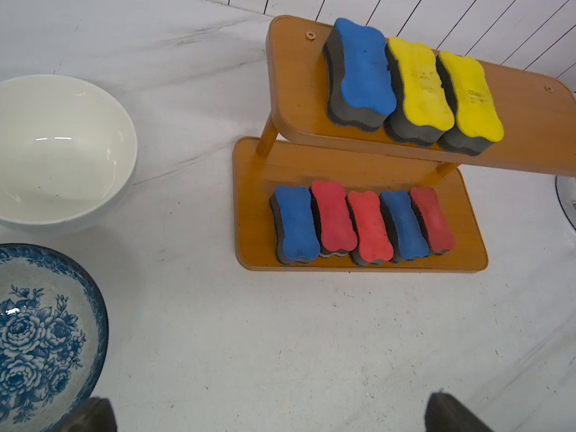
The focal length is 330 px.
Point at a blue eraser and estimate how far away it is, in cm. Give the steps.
Position in the image: (290, 203)
Edges: (290, 187), (299, 263)
Size in the image = √((299 − 290)² + (263 − 187)²) = 77 px
Actual size ≈ 6.9 cm
Depth = focal length × actual size ÷ size in the image = 330 × 6.9 ÷ 77 = 29.6 cm
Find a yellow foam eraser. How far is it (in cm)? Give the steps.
Position in the image: (475, 133)
Edges: (469, 57), (471, 154)
Size in the image = √((471 − 469)² + (154 − 57)²) = 97 px
Actual size ≈ 6.7 cm
Depth = focal length × actual size ÷ size in the image = 330 × 6.7 ÷ 97 = 22.8 cm
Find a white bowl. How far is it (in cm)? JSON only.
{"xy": [41, 145], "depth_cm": 28.5}
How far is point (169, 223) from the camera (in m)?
0.30
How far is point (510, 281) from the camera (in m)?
0.39
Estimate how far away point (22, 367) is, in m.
0.23
